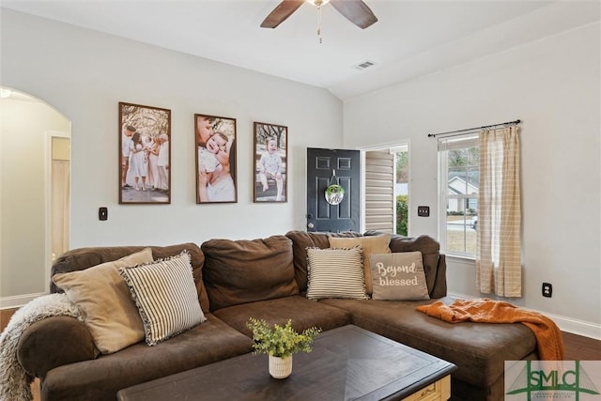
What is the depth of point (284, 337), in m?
1.412
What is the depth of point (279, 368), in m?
1.425
